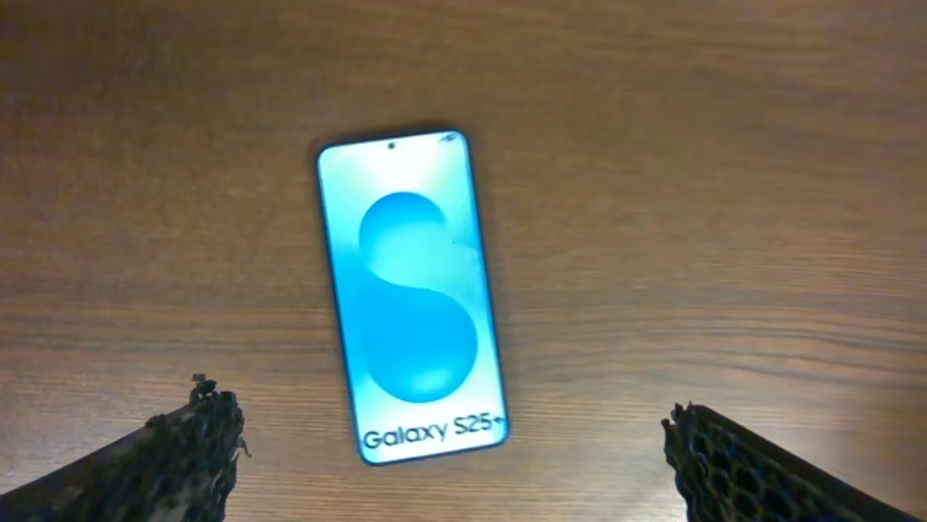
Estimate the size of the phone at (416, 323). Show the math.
Physical size ≈ 15.8 cm
Edge pixels: (389, 137), (435, 454)
Apparent size = sqrt((435 - 389)^2 + (454 - 137)^2) = 320 px
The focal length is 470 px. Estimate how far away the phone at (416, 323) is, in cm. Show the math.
Distance from the camera = focal length * physical size / apparent size = 470 * 15.8 / 320 = 23.2 cm
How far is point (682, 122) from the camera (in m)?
0.253
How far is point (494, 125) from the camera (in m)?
0.245
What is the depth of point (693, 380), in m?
0.251
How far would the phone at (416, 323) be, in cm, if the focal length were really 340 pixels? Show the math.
Distance from the camera = focal length * physical size / apparent size = 340 * 15.8 / 320 = 16.8 cm
